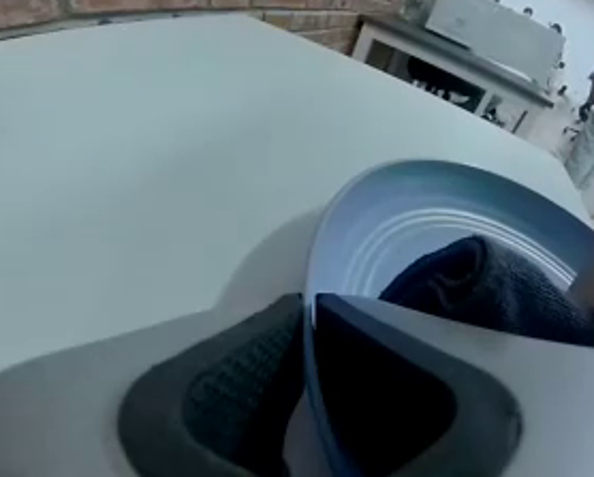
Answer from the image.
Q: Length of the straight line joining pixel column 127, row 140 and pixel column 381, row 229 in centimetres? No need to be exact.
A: 17 cm
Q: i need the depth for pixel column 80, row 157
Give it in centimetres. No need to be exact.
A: 17 cm
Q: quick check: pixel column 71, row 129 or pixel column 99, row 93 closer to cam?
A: pixel column 71, row 129
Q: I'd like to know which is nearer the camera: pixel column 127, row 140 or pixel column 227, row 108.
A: pixel column 127, row 140
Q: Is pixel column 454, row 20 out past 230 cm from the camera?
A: no
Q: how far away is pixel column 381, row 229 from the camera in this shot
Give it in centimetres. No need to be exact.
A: 18 cm
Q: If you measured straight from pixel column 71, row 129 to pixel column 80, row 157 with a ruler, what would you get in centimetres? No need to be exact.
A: 3 cm
